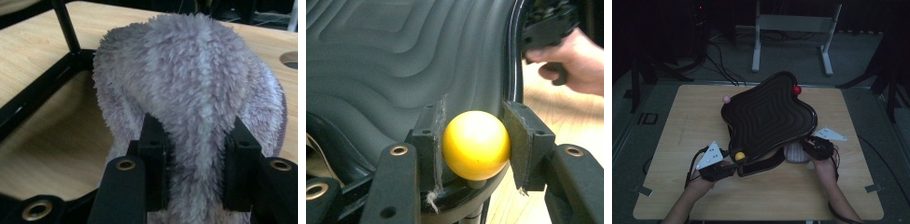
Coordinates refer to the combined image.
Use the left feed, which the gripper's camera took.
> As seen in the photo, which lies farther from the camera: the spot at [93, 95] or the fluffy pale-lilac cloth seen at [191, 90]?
I'd go with the spot at [93, 95].
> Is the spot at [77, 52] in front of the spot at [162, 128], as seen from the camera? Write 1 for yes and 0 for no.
0
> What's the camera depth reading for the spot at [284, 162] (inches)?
About 2.7 inches.
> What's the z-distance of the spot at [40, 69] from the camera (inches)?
Close to 14.4 inches.
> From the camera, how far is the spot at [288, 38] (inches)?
13.5 inches, roughly.
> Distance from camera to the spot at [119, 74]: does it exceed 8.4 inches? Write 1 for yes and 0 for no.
0
